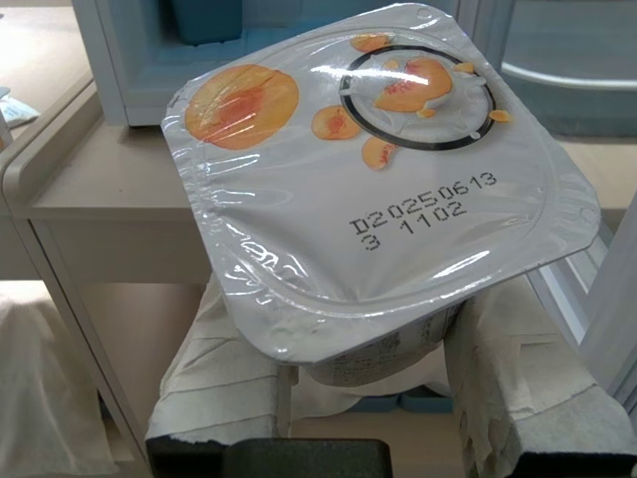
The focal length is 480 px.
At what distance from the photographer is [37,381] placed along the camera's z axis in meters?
0.712

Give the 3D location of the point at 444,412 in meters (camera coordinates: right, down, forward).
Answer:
(0.205, 0.282, 0.791)

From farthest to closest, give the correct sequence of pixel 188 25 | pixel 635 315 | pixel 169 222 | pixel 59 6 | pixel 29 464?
1. pixel 59 6
2. pixel 29 464
3. pixel 188 25
4. pixel 169 222
5. pixel 635 315

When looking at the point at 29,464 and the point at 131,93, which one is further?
the point at 29,464

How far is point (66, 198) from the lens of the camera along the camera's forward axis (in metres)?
0.431

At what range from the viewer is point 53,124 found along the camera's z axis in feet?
1.581

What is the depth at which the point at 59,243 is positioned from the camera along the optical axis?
456mm

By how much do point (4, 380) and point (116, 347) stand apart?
25.0cm

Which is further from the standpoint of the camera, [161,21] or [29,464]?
[29,464]

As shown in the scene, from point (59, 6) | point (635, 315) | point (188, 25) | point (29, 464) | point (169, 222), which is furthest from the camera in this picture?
point (59, 6)

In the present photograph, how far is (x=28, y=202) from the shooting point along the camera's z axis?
1.395ft

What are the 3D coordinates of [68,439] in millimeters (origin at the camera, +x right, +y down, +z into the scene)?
(-377, 302, 730)

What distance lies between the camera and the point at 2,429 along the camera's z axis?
2.428 ft

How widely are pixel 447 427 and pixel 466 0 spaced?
2.067ft

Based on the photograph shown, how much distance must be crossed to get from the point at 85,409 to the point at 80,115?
466 millimetres

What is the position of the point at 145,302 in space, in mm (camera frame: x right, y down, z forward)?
(-247, 91, 692)

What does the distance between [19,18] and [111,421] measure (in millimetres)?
739

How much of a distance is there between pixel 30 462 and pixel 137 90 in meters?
0.610

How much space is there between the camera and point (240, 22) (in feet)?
1.908

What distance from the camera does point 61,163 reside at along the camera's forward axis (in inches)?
18.67

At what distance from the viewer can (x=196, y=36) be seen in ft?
1.877

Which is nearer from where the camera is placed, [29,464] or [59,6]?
[29,464]

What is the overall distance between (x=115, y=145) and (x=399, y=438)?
59.4 centimetres
